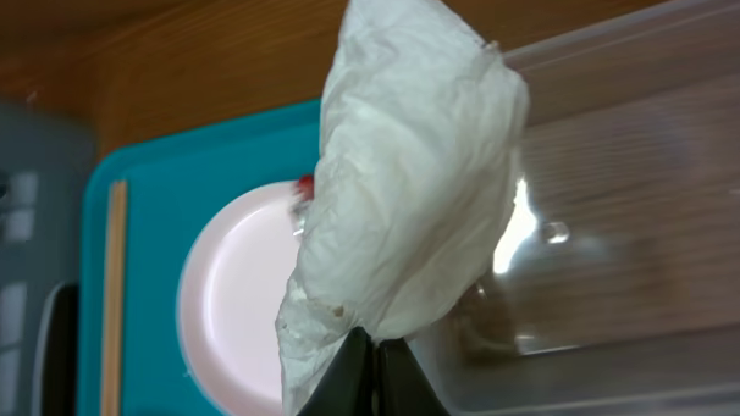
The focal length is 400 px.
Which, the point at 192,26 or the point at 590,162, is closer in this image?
the point at 590,162

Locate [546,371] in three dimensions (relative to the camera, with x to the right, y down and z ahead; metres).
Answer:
(0.118, 0.110, 0.263)

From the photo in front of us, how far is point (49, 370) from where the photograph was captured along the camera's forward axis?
0.34 m

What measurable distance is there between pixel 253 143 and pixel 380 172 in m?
0.29

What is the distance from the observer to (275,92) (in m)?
0.36

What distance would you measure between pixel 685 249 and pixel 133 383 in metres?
0.44

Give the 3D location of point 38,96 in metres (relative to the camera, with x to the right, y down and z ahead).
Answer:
(-0.367, -0.123, 0.437)

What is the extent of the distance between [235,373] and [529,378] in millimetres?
219

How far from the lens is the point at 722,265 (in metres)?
0.25

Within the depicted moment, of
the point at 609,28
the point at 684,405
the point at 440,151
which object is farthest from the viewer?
the point at 684,405

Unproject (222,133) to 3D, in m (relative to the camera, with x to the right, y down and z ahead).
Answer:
(-0.132, -0.067, 0.355)

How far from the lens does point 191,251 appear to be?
0.32 metres

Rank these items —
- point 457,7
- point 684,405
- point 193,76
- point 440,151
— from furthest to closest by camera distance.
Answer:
point 193,76
point 457,7
point 684,405
point 440,151

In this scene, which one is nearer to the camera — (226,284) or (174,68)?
(226,284)

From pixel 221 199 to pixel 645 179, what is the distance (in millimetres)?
331

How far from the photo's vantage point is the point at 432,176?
0.09 meters

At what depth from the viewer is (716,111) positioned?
26.3 centimetres

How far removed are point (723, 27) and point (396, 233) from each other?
0.867 ft

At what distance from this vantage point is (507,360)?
0.889 feet

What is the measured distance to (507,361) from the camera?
0.27m

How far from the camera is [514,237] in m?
0.28

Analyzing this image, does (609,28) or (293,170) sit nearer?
(609,28)

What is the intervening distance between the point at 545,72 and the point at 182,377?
362mm
